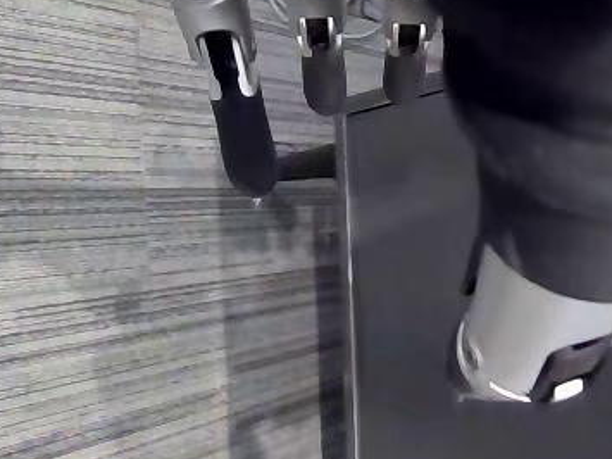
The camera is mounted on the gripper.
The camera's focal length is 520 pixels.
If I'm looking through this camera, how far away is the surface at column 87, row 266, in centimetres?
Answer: roughly 57.0 cm
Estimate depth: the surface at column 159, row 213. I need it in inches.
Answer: roughly 24.0 in
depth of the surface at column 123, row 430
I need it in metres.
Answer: roughly 0.593 m
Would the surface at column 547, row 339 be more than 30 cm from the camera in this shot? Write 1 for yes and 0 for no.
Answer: 0
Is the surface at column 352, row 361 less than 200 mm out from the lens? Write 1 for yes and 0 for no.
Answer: 0
